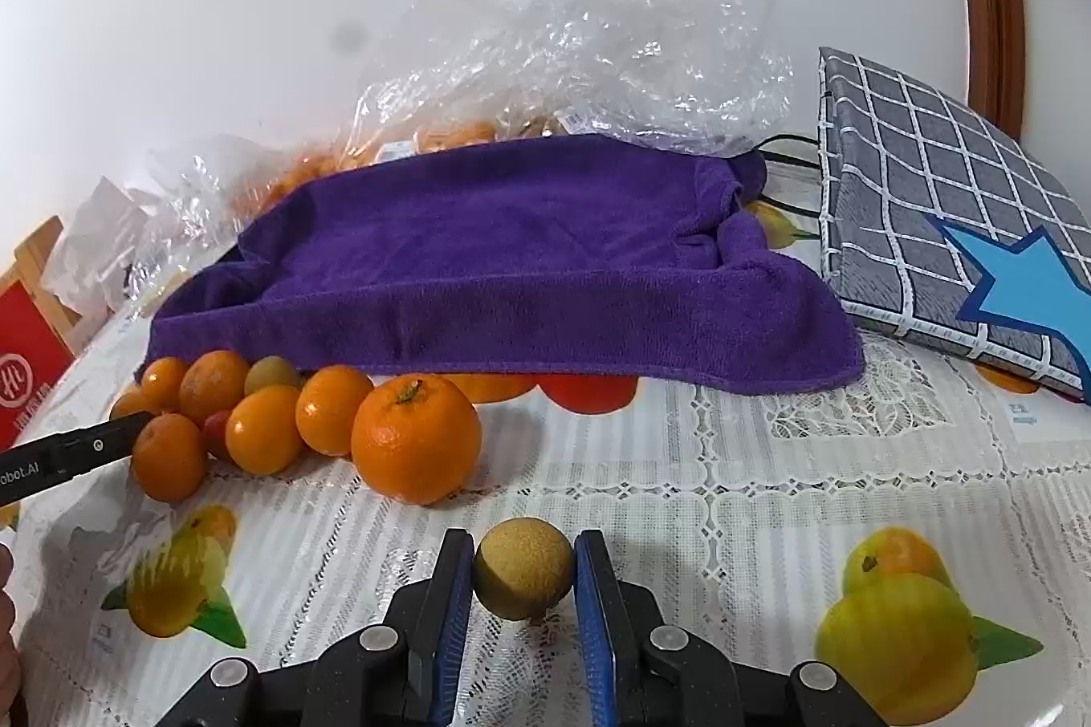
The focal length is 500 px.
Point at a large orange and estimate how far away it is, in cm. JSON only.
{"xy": [416, 439], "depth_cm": 14.2}
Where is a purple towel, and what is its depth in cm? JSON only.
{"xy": [514, 258], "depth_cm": 25.3}
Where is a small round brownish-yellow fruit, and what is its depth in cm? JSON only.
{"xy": [523, 567], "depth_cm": 10.6}
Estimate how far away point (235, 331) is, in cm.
21.7
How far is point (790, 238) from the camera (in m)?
0.244
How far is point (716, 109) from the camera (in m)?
0.273
